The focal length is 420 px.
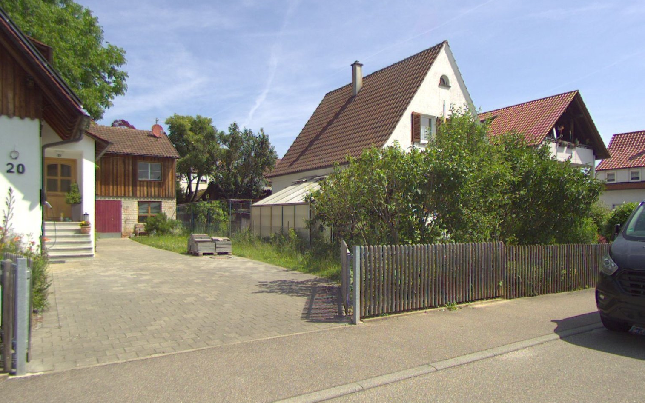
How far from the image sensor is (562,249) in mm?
9566

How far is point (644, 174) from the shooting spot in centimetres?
3517

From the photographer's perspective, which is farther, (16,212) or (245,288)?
(16,212)

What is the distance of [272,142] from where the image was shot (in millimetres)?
27342

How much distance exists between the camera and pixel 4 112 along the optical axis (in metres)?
9.91

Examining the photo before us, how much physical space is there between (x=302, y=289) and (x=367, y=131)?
465 inches

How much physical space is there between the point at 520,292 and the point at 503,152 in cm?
354

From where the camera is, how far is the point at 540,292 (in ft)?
28.7

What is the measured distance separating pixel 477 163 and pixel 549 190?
67.8 inches

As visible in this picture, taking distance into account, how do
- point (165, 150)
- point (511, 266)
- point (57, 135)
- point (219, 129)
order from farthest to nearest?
point (219, 129), point (165, 150), point (57, 135), point (511, 266)

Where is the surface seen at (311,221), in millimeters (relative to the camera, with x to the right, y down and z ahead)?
(-423, 729, 15650)

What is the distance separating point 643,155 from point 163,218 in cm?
3775

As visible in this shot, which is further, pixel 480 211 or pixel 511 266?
pixel 480 211

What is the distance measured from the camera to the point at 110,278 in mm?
8733

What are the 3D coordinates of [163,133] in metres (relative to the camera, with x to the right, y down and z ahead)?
(-11.01, -4.51, 28.65)

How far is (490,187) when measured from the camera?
9.65 m

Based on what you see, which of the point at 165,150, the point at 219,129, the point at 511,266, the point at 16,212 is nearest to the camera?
the point at 511,266

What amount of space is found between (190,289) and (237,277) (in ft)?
5.45

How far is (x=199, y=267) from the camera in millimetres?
10579

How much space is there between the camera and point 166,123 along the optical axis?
29965 millimetres

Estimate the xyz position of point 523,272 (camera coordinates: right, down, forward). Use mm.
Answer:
(4061, 1379, 8659)

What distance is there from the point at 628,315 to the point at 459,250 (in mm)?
2610
